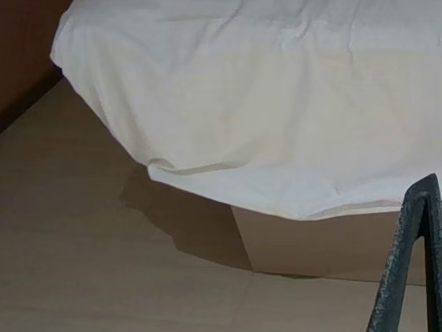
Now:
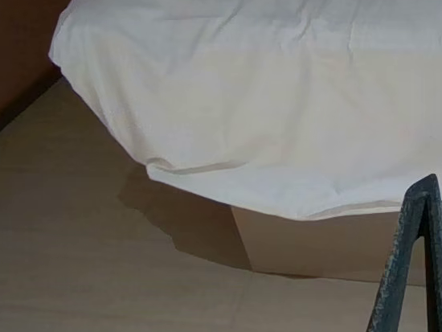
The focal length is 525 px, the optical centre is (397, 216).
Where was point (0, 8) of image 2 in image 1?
[1, 10]
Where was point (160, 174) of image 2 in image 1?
[161, 174]
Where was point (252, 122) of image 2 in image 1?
[253, 122]
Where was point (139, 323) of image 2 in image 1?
[140, 323]
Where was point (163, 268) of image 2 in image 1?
[164, 269]
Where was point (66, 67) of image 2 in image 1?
[67, 69]
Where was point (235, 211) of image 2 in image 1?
[236, 211]
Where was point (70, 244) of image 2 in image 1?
[71, 245]
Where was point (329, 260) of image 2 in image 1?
[329, 260]
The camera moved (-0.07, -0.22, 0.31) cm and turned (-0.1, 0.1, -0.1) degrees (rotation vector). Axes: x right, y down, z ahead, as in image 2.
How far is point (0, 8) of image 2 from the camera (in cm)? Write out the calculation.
Match in image 1: (1, 10)
Lens distortion: too large to triangulate
Estimated depth ~ 141.3 cm
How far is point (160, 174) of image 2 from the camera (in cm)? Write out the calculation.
Match in image 1: (161, 174)
Lens distortion: small
With the camera's turn undone = (161, 174) rotated by (0.1, -0.1, 0.1) degrees = (160, 173)
Shift in y = 173 - 174 = -1 px, too small to triangulate
Estimated depth ~ 76.9 cm
